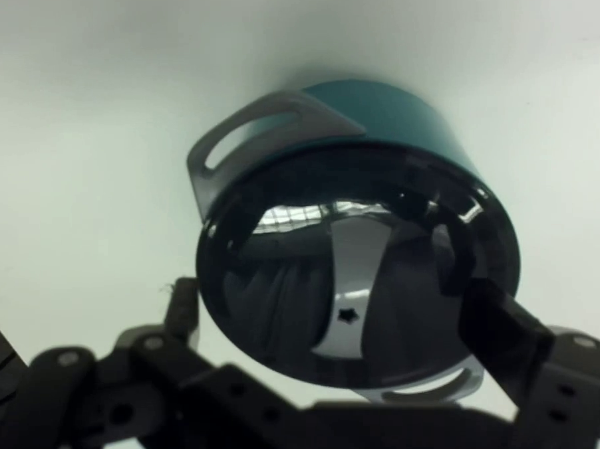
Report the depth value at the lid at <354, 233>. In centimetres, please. Depth: 15.9 centimetres.
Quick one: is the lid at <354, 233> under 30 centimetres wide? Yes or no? yes
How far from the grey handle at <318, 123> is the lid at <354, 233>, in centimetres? That's roughly 3.7 centimetres.
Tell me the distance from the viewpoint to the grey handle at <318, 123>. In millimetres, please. 153 millimetres from the camera.
